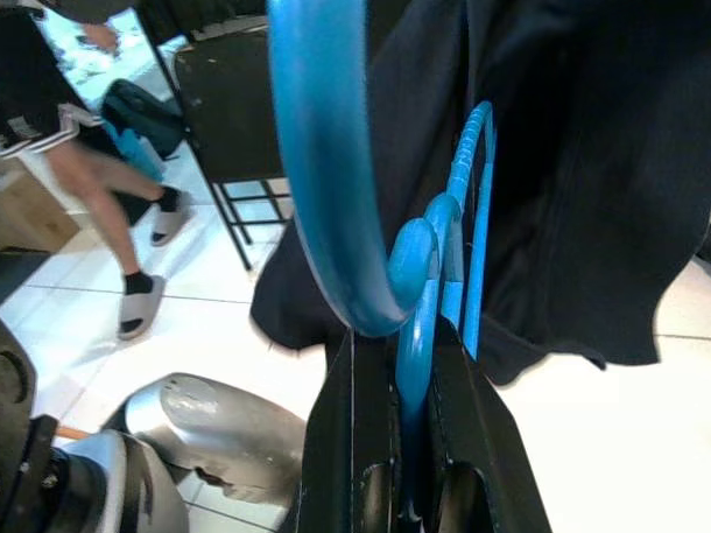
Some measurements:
Length of the straight line joining the spot at pixel 372,463 and the spot at pixel 406,337 (metres)?
0.019 m
So how far away from us is the spot at pixel 366,394 in this picture?
1) 0.033 m
2) 0.155 m
3) 0.071 m
3)
Compute the depth of the spot at pixel 464,517 in camera coordinates.
1) 0.064 m
2) 0.040 m
1)
How far away from the viewer does the spot at pixel 230,489 sit?
1) 0.425 m
2) 0.712 m
1)
distance from camera to the spot at pixel 406,337?
1) 0.108 m
2) 0.073 m
3) 0.159 m
4) 0.049 m
2)
